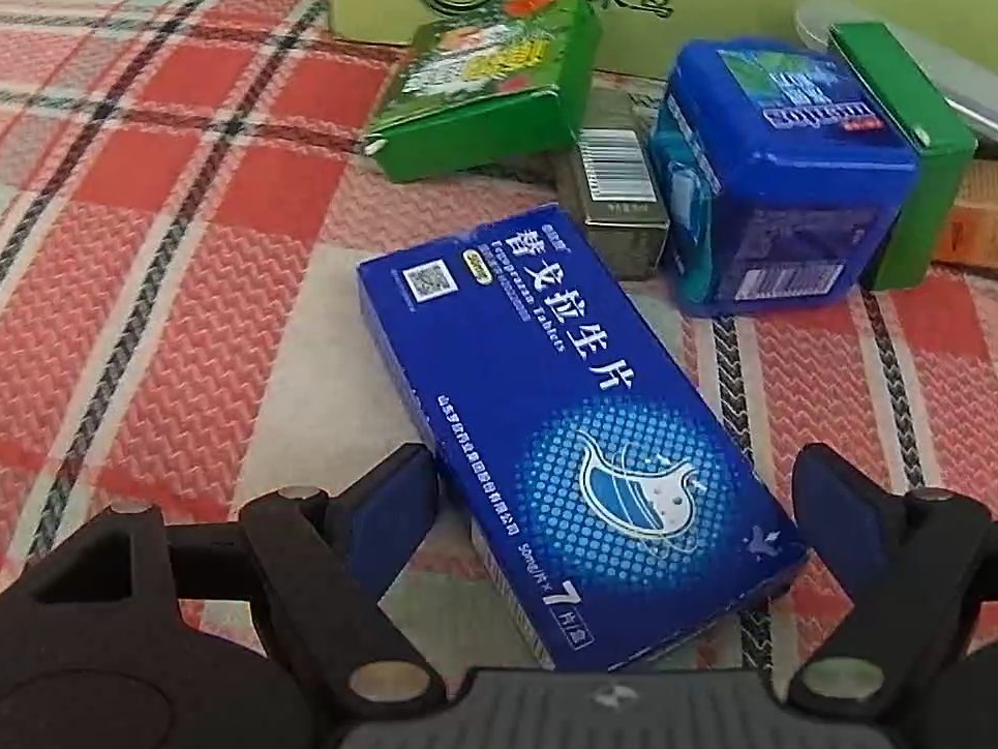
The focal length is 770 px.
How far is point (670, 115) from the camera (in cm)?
20.2
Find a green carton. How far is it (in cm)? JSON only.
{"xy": [891, 76], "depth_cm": 20.6}
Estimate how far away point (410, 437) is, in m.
0.164
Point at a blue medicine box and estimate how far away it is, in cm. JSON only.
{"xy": [622, 519], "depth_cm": 13.5}
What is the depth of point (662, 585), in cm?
12.7
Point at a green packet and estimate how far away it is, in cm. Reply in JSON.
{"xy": [489, 85], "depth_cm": 20.2}
